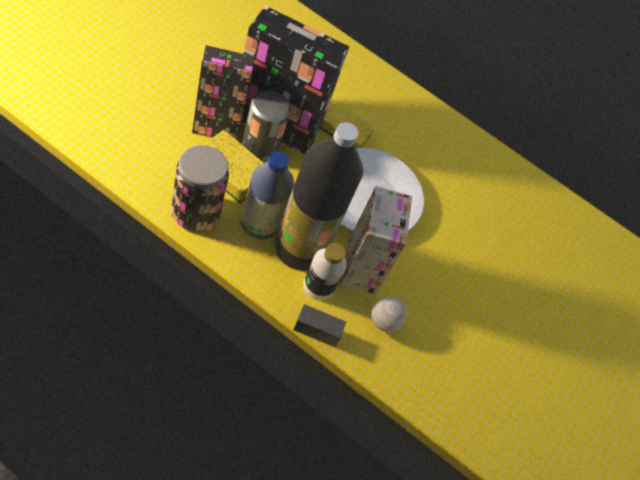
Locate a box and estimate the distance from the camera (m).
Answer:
(377,240), 1.168 m

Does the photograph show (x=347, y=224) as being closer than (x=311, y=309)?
No

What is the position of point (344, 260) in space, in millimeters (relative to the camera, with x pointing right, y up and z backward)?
(38, -32, -1217)

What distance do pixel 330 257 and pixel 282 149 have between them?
1.015ft

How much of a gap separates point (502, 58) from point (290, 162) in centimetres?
160.5

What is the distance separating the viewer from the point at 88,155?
1317 millimetres

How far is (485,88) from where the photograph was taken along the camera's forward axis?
2666 mm

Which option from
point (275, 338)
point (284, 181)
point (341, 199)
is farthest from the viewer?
point (275, 338)

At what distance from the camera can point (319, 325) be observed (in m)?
1.208

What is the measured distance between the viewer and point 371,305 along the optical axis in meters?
1.289

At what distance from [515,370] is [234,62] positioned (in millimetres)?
673

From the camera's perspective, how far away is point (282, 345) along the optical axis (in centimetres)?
201.0

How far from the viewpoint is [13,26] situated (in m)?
1.422

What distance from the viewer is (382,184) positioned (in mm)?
1420

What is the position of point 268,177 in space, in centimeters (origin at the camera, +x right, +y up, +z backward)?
(-7.8, 9.4, -119.1)

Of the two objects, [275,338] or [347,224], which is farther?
[275,338]

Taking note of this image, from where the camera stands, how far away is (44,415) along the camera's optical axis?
44.23 inches

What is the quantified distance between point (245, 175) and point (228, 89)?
0.144m
